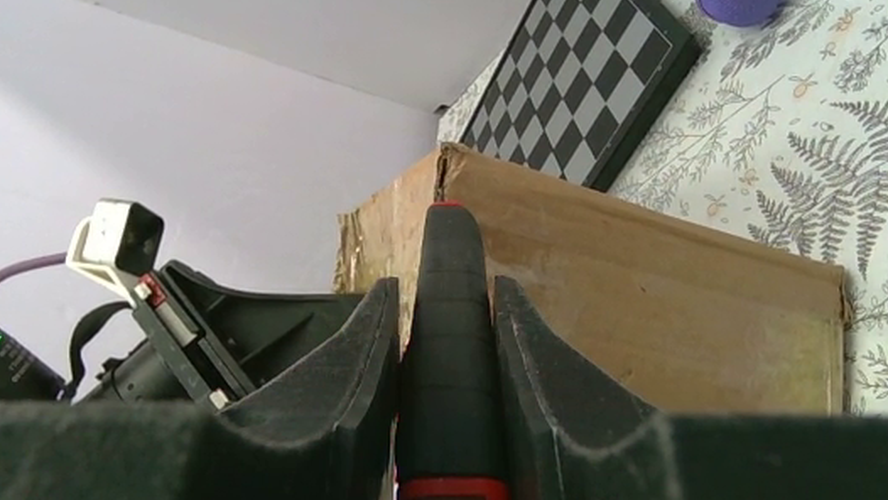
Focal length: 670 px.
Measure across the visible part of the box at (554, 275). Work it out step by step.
Real span ≈ 26.9 cm
Endpoints: (340, 219), (842, 352)
Span in pixels = √((842 - 340)² + (352 - 219)²) = 519 px
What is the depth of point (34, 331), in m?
0.76
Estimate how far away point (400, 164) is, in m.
1.04
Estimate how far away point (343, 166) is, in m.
1.00
